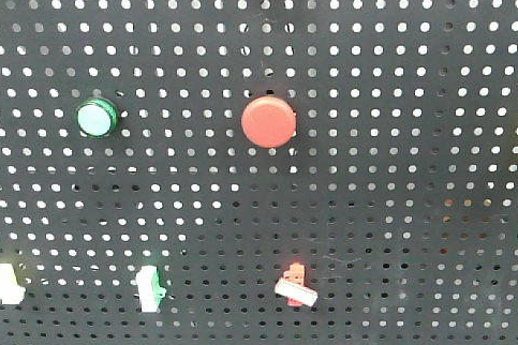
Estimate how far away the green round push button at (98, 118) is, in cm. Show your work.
Edges: (89, 135), (106, 100)
Physical size ≈ 2.9 cm
Apparent size = √((106 − 89)² + (135 − 100)²) = 39 px
Focal length ≈ 530 px
Distance from the camera = focal length × physical size / apparent size = 530 × 2.9 / 39 = 39.4 cm
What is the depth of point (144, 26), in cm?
37.1
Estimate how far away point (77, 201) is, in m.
0.433
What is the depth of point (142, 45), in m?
0.375
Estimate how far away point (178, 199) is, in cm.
42.8
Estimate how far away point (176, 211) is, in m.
0.433
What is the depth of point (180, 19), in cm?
36.7
